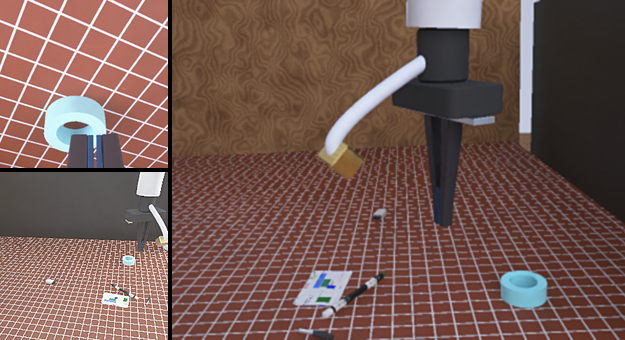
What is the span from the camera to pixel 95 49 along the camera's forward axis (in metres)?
0.22

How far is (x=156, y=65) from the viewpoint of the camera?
0.23 meters

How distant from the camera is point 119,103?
0.26 meters

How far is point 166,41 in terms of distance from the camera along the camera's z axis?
0.22 m

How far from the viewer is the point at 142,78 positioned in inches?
9.51

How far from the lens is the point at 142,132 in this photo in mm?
285
